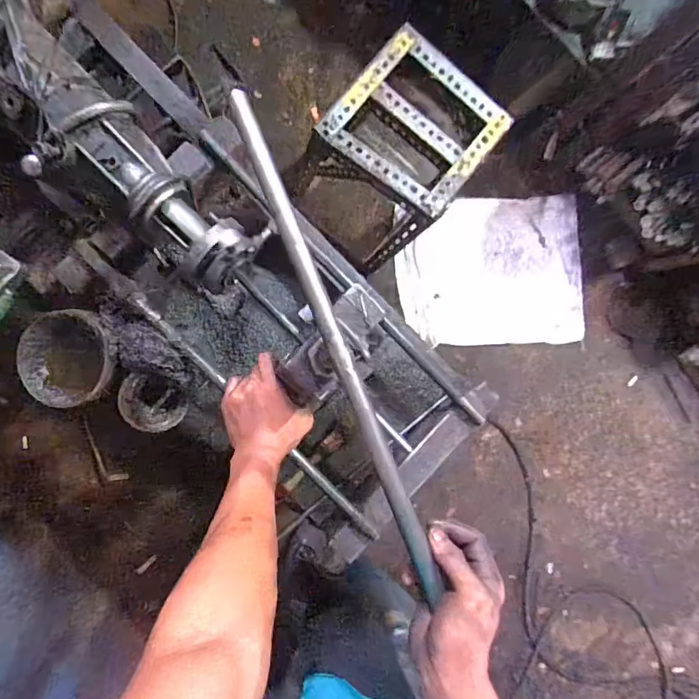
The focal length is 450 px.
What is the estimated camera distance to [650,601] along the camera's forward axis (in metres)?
1.44

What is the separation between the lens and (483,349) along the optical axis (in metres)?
1.39

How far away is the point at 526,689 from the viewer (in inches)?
53.58

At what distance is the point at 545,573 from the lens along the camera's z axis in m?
1.39

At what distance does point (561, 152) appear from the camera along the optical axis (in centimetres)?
125.9

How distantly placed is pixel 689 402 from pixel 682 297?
1.156 ft

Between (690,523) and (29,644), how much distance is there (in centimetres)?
181.2

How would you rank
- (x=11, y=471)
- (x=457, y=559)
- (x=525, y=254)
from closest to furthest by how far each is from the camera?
(x=457, y=559)
(x=11, y=471)
(x=525, y=254)

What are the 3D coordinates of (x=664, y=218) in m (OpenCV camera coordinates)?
(0.797, -0.333, 1.226)

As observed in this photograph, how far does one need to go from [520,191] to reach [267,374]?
114.6 cm

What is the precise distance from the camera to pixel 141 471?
1.21 metres

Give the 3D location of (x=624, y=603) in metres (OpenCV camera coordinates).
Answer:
(0.833, 0.781, 1.431)

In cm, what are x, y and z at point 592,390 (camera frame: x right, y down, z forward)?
(72.1, 12.7, 141.1)

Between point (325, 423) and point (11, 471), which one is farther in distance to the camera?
point (11, 471)

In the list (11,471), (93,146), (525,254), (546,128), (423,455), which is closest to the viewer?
(93,146)

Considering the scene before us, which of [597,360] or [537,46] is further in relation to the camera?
[597,360]

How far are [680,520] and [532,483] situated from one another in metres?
0.50

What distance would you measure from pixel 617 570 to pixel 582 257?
3.165ft

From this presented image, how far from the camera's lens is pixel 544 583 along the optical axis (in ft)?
4.56

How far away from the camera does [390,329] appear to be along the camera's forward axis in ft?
1.96

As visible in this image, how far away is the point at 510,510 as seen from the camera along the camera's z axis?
137.8cm

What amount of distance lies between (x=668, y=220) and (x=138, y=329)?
130.5cm
